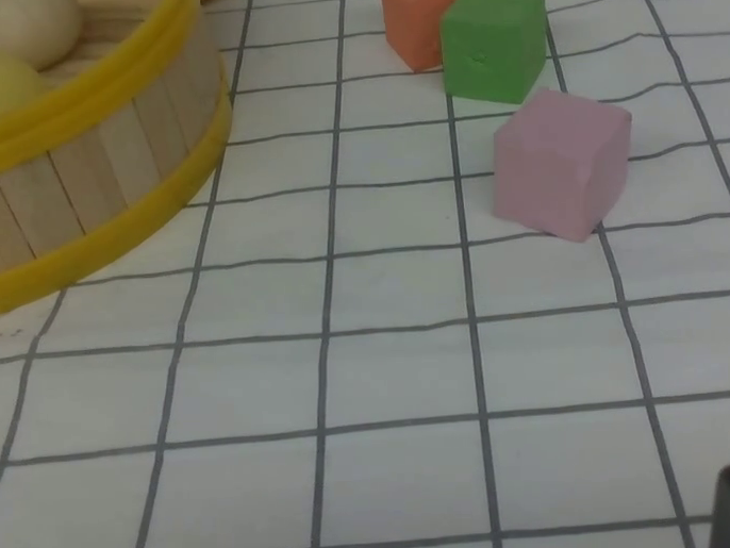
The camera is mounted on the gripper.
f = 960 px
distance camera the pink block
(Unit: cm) 31.9 cm
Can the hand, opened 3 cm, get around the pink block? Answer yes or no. no
